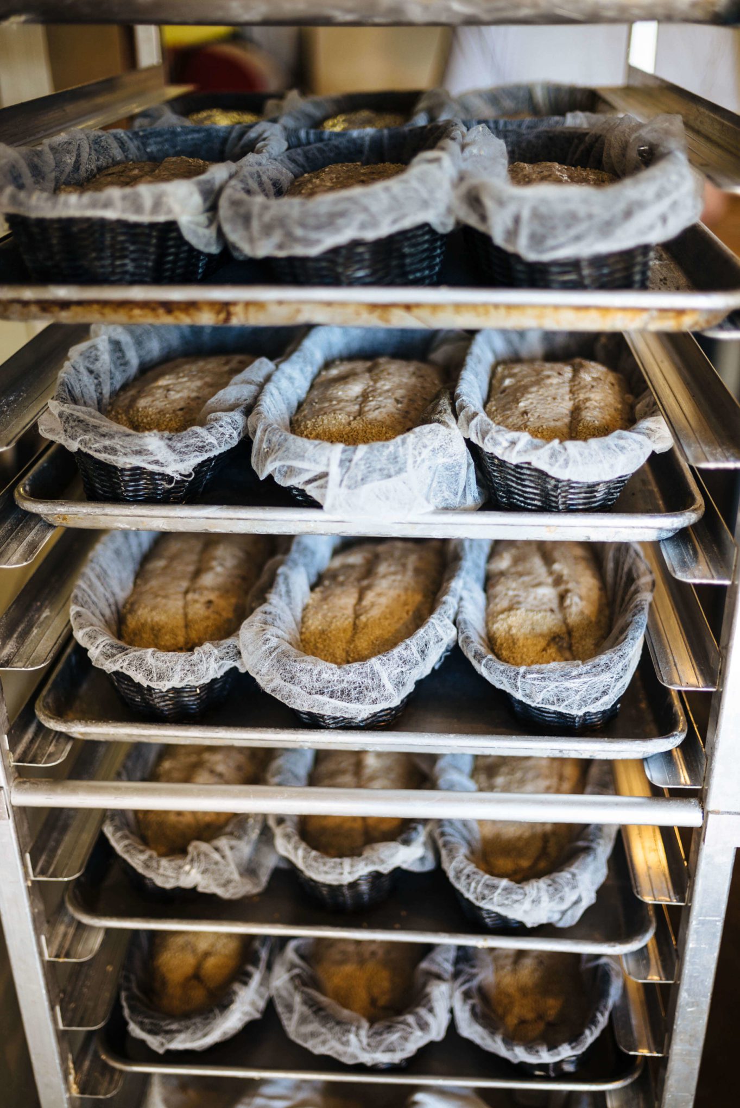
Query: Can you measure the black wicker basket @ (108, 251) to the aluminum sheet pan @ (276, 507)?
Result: 196 millimeters.
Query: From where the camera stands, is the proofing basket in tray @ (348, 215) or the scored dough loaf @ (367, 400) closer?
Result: The proofing basket in tray.
